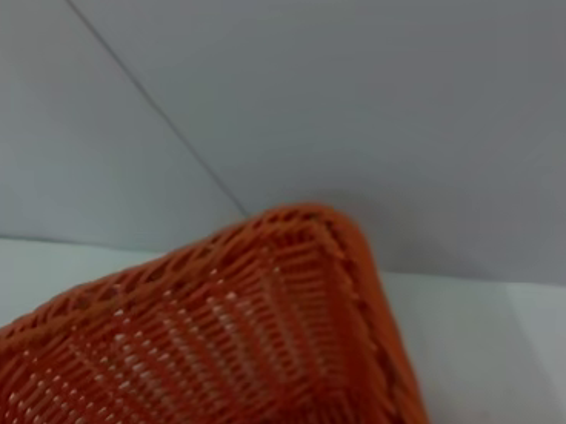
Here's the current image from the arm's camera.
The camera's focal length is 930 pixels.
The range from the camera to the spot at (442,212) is 14.9 in.
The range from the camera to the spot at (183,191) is 17.9 in.
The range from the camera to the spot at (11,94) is 17.3 in.
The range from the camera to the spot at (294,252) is 14.4 in.
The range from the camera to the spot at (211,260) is 14.6 in.
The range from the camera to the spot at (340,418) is 15.6 in.
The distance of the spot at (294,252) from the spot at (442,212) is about 2.5 in.
